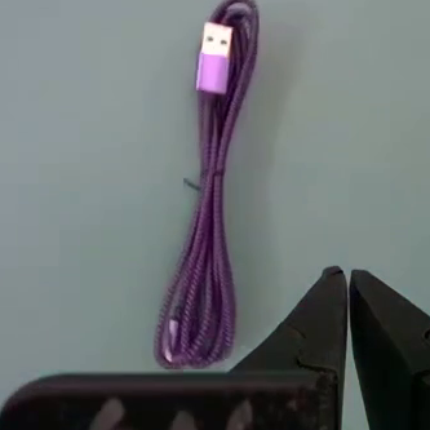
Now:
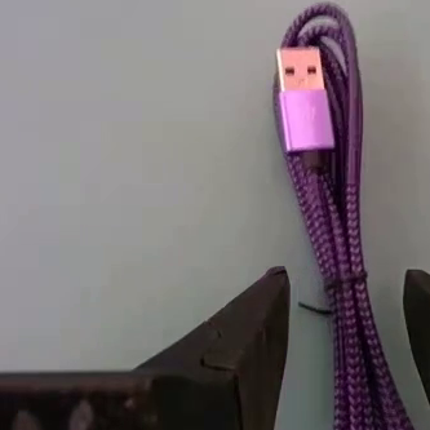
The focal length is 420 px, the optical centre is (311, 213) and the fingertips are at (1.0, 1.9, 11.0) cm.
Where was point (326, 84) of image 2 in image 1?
[232, 52]
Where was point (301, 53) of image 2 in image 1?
[220, 29]
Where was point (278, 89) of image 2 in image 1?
[200, 49]
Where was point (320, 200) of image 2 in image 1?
[209, 123]
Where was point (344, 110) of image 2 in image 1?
[240, 76]
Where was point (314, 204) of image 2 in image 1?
[205, 124]
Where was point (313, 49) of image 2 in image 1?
[228, 28]
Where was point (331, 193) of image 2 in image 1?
[217, 120]
